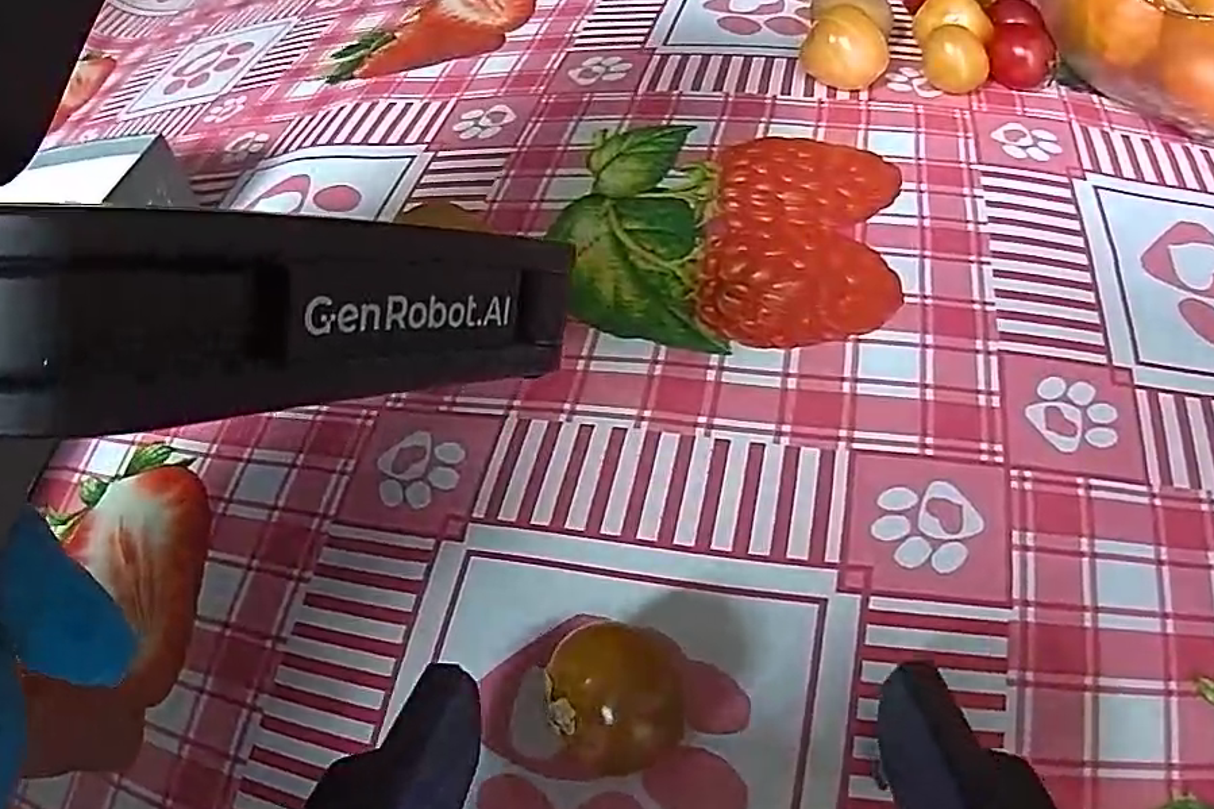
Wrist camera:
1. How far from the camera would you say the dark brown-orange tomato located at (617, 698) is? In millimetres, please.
113
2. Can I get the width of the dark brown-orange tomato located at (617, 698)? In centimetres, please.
2.0
